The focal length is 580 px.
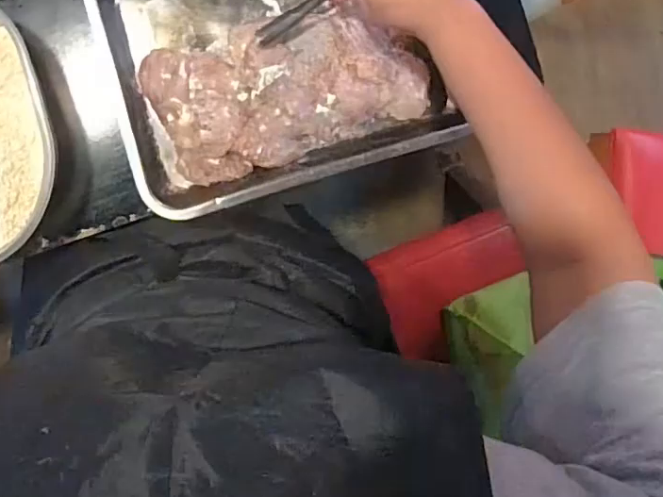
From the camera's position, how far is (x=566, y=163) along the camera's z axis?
340 millimetres

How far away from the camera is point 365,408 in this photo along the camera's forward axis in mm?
211

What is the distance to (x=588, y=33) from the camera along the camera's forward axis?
4.578ft

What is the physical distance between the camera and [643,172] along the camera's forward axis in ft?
3.10

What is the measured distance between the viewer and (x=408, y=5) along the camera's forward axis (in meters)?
0.40

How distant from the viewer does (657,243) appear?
948 mm

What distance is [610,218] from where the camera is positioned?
32.8 cm
